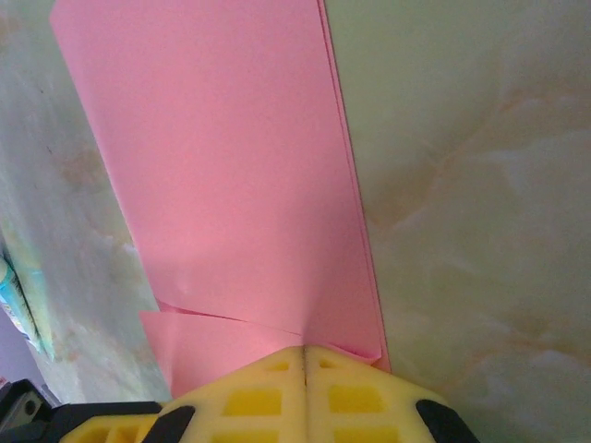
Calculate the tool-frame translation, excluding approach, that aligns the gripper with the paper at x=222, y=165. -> Left by 2.1 centimetres and up by 4.7 centimetres
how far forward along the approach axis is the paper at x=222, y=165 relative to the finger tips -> 1.8 centimetres
